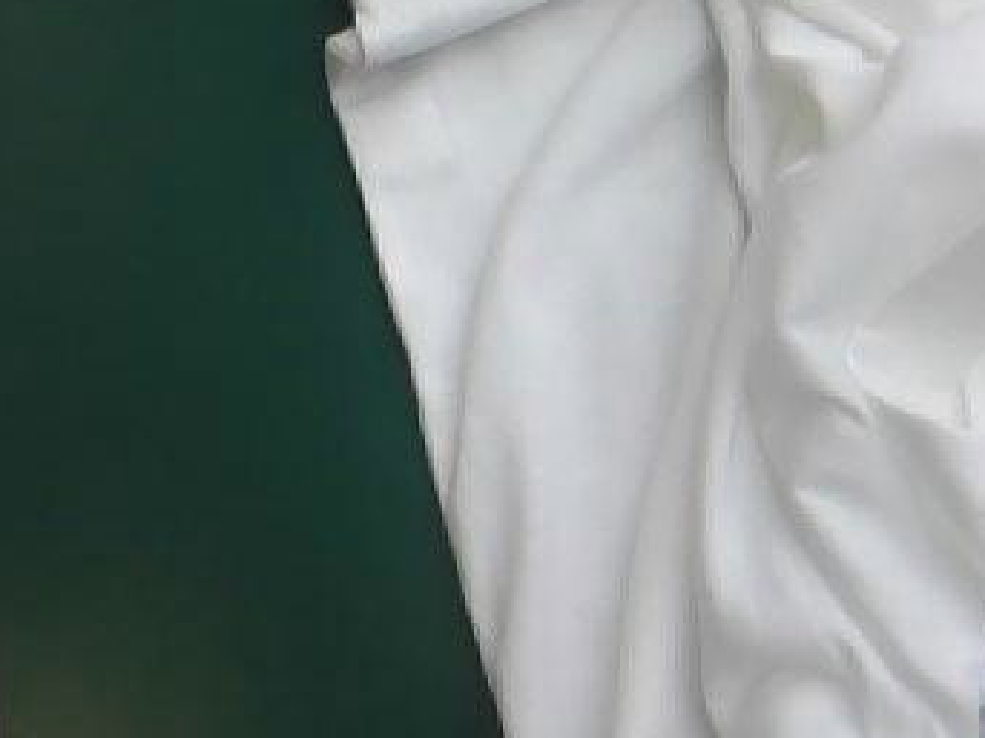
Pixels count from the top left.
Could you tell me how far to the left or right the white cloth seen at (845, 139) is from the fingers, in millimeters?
right: 72
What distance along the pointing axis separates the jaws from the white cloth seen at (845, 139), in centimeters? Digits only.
17.5
